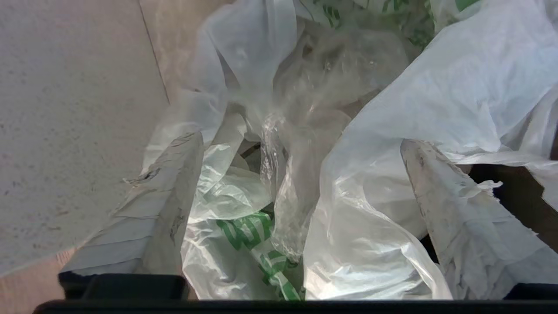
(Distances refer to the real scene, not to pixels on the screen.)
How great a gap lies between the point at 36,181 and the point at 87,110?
11.0 centimetres

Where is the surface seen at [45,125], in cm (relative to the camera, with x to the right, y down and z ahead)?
(-24.7, -3.3, 29.4)

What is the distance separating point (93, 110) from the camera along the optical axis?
1.152 feet

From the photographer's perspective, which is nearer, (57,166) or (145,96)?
(57,166)

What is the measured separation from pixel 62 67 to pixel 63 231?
0.19 meters

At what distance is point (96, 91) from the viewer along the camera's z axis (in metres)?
0.36

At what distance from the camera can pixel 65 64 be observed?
33.4cm

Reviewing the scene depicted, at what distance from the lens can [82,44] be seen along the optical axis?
364 mm

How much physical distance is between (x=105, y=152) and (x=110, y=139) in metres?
0.02

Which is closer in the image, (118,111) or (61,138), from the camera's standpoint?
(61,138)

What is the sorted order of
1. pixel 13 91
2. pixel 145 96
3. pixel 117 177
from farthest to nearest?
pixel 145 96 → pixel 117 177 → pixel 13 91

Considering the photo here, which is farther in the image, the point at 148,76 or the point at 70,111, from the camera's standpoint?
the point at 148,76

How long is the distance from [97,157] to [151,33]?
27.6cm

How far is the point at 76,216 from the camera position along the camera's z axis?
0.29 metres

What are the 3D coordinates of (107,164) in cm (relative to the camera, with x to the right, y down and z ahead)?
(-21.4, 0.9, 34.7)

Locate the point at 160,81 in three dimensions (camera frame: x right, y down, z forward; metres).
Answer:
(-0.211, -0.134, 0.495)

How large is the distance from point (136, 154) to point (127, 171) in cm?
3.0

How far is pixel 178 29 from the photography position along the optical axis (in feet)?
1.65

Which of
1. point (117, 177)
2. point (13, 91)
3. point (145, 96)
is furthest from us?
point (145, 96)

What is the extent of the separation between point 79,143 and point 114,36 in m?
0.20

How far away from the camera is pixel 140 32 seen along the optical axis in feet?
1.58

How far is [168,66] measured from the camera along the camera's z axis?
0.51 meters

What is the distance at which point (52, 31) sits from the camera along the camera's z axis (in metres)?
0.33
